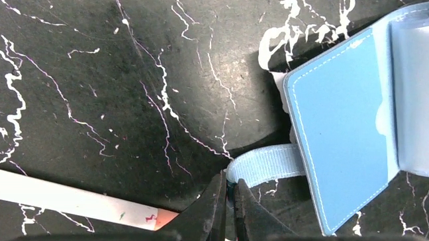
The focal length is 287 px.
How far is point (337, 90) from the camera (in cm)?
13.9
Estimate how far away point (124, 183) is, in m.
0.15
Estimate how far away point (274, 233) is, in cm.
7.9
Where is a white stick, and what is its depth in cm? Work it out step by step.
Pixel: (58, 198)
Edges: (63, 211), (68, 186)
Size in pixels = √((68 − 63)² + (211 − 186)²) = 25 px
Physical size ≈ 1.3 cm
Depth = focal length × physical size ÷ size in pixels = 287 × 1.3 ÷ 25 = 14.9 cm
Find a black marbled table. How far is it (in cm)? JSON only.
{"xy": [91, 86], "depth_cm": 12.9}
